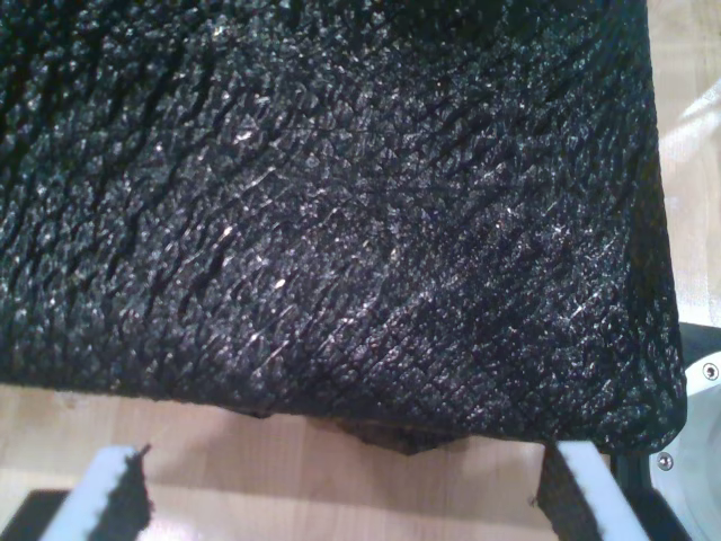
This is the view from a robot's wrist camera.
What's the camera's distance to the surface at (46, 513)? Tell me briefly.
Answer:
From where the picture was taken, the surface at (46, 513) is about 0.116 meters away.
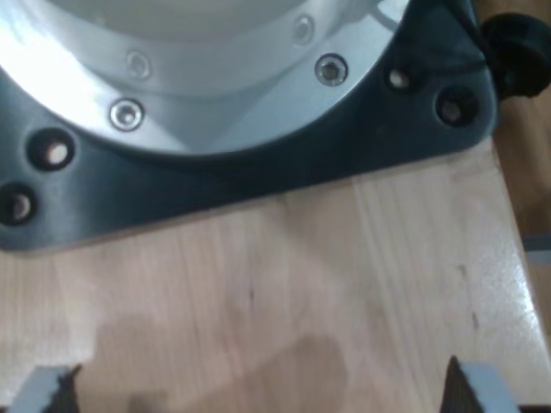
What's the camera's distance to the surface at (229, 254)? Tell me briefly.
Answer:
From where the picture was taken, the surface at (229, 254) is about 0.180 meters away.
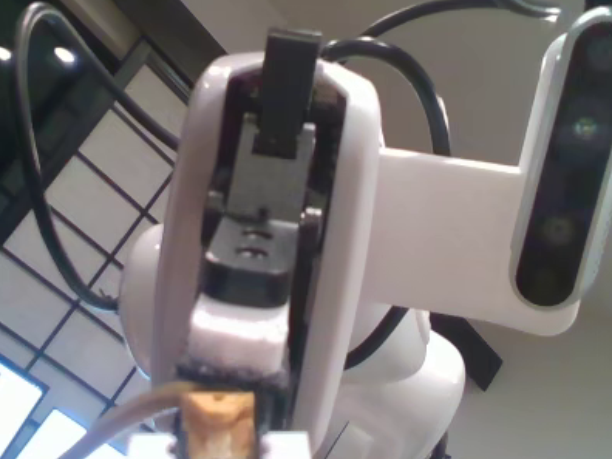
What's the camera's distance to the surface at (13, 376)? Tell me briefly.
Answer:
From where the picture was taken, the surface at (13, 376) is about 2.167 meters away.
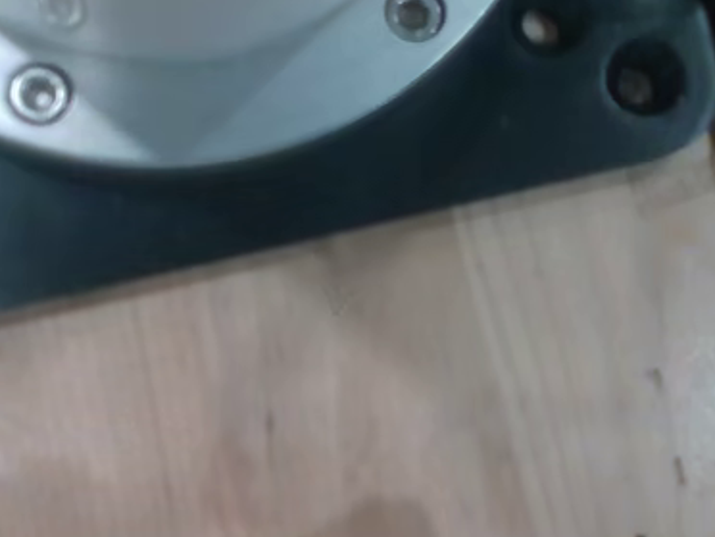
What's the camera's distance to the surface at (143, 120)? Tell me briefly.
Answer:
From where the picture was taken, the surface at (143, 120) is about 0.165 meters away.
